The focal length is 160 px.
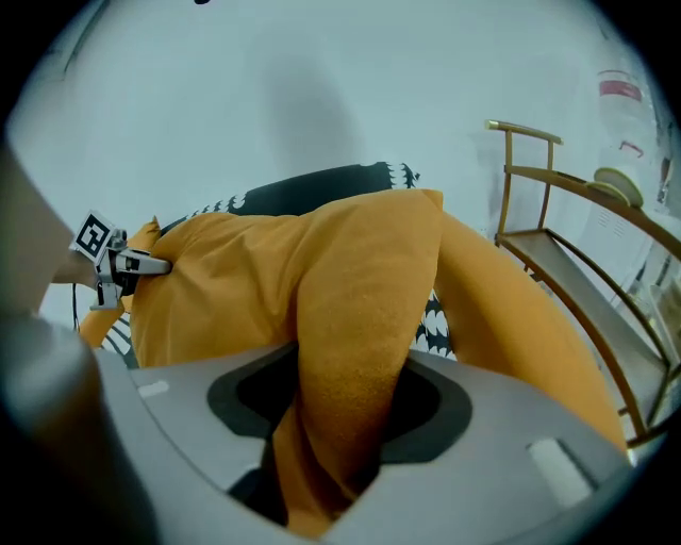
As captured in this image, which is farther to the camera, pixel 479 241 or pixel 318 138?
pixel 318 138

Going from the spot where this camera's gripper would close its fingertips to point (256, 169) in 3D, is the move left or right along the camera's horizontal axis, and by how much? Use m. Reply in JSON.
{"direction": "left", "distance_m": 0.247}

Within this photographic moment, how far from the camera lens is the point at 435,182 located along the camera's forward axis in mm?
421

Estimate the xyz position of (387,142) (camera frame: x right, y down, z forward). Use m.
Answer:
(0.129, -0.338, 0.369)

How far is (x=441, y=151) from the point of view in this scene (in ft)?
1.203

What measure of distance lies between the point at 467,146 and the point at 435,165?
12.9 centimetres

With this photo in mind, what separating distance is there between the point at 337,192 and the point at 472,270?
34.5cm

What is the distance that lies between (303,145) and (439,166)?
1.310ft

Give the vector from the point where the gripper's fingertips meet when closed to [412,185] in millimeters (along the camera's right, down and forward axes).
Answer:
(188, -256, 259)

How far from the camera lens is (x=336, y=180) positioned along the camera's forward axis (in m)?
0.395

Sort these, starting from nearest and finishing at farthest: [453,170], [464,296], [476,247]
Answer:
[464,296], [476,247], [453,170]

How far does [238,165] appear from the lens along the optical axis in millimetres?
406

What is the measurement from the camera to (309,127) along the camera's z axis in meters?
0.354

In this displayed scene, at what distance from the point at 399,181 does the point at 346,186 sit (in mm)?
137

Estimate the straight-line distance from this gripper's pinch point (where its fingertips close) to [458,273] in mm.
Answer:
214

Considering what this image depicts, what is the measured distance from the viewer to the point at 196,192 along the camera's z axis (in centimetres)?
44.4

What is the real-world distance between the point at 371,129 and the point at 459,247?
1.225 ft

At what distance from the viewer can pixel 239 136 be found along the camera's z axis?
1.170 ft

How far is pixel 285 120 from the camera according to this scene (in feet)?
1.118

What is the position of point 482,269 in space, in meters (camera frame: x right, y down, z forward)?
(0.193, 0.006, 0.179)

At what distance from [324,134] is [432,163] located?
0.319 m

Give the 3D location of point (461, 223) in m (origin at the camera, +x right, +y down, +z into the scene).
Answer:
(0.251, -0.089, 0.286)

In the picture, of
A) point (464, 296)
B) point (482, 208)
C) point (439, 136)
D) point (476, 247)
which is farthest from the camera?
point (482, 208)

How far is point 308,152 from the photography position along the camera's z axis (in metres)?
0.394

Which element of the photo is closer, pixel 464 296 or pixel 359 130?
pixel 464 296

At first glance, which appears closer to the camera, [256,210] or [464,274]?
[464,274]
